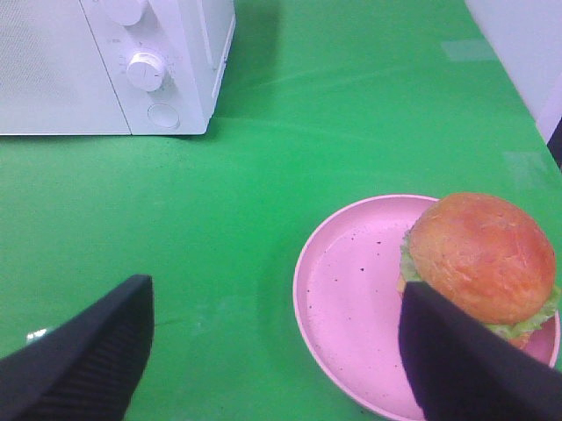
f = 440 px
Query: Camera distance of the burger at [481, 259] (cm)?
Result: 30.9 cm
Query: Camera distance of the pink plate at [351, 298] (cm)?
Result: 38.5 cm
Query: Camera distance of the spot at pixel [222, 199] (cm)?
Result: 47.3 cm
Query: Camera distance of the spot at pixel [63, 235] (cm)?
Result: 45.2 cm
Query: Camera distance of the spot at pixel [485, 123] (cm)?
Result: 53.5 cm
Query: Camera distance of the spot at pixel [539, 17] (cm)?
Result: 53.0 cm
